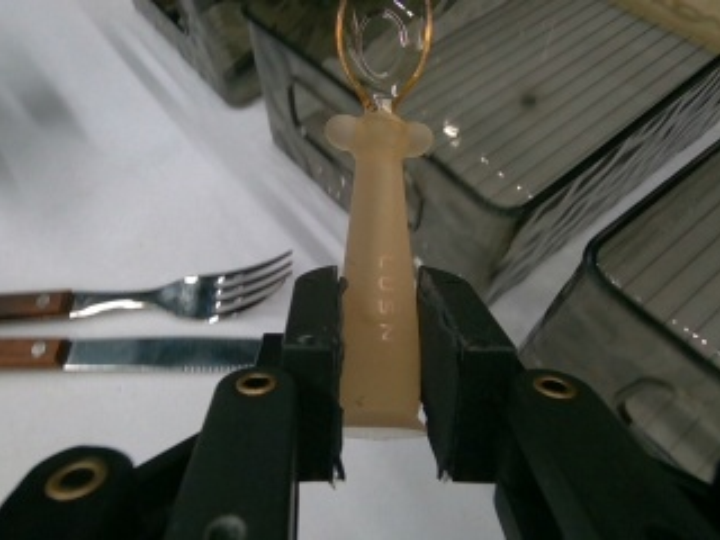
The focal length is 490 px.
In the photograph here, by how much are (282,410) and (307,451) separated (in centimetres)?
1.3

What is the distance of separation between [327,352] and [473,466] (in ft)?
0.096

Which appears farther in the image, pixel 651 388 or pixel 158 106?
pixel 158 106

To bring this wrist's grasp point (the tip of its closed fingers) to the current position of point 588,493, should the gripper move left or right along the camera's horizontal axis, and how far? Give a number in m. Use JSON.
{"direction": "right", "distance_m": 0.022}

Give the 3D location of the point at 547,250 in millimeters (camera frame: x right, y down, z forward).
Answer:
(80, -8, 214)

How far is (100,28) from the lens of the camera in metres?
0.333

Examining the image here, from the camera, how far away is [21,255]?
234mm

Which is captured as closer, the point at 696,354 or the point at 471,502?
the point at 696,354

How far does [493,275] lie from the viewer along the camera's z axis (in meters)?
0.183

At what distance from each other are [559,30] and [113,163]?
0.284 metres

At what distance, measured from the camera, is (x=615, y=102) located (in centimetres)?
28.1

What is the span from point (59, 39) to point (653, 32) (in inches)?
15.44

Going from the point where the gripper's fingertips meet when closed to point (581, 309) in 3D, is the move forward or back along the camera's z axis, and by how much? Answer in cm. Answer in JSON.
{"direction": "forward", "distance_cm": 3.5}

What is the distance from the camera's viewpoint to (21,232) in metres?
0.241

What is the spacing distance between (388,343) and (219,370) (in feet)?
0.446

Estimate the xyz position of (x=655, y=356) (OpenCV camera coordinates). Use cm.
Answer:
(7.8, 2.3, 13.5)

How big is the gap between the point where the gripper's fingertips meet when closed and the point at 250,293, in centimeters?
11.7

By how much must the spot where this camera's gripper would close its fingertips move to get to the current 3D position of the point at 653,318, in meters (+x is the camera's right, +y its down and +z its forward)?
(0.074, 0.004, 0.017)

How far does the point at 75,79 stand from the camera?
0.996 feet

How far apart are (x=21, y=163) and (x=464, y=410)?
0.976 ft

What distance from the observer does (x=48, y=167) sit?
0.265 metres

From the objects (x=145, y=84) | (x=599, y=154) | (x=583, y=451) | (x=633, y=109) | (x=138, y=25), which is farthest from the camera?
(x=138, y=25)

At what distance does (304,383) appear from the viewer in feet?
0.235

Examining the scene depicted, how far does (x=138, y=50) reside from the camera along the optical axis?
31.7 cm

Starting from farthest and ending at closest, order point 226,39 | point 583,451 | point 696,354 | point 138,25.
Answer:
point 138,25 → point 226,39 → point 696,354 → point 583,451

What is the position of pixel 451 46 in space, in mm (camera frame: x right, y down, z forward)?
(57, -140, 310)
